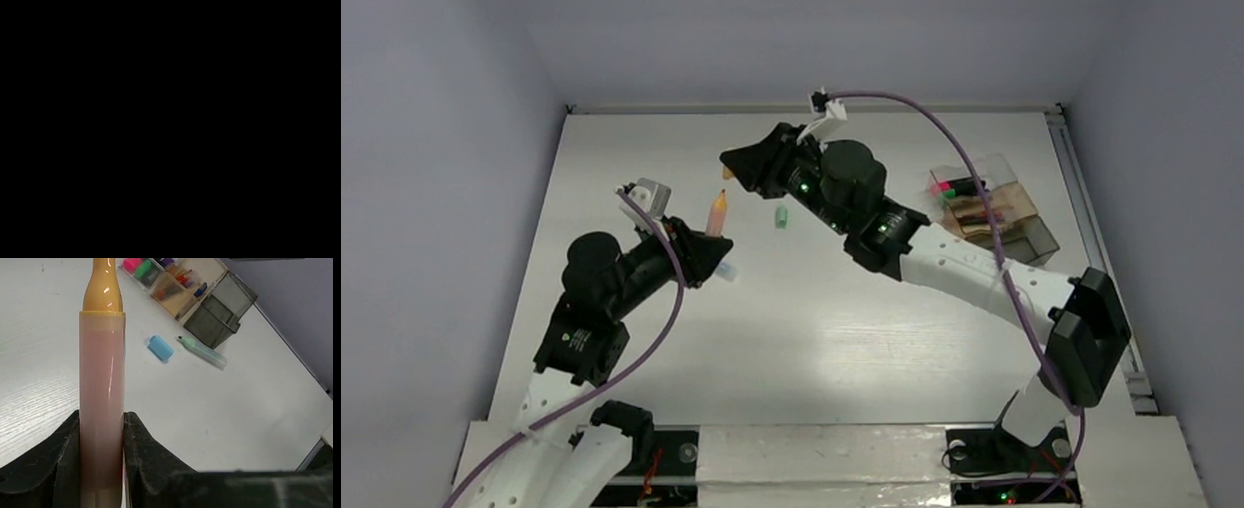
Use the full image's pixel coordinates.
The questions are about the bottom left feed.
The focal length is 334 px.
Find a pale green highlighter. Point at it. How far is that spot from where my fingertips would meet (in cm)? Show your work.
Where the fingertips would meet: pixel (104, 417), depth: about 14.9 cm
Pale green highlighter: pixel (205, 352), depth: about 59.7 cm
Forward = object depth - fingertip depth = 59.7 - 14.9 = 44.8 cm
Right of the fingertips: about 16.2 cm
Down from the fingertips: about -6.7 cm
Total distance = sqrt(forward^2 + right^2 + down^2) = sqrt(44.8^2 + 16.2^2 + (-6.7)^2) = 48.1 cm
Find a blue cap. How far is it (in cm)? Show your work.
Position in the image: (160, 348)
Opposite edges: (150, 338), (169, 357)
Apparent size = sqrt((169 - 150)^2 + (357 - 338)^2) = 27 px
True size: about 4.5 cm
Depth = focal length * true size / apparent size = 334 * 4.5 / 27 = 55.7 cm
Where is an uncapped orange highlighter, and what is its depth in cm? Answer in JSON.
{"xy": [100, 385], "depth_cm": 10.4}
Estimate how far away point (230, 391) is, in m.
0.591
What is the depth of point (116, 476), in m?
0.076
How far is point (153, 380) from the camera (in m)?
0.525
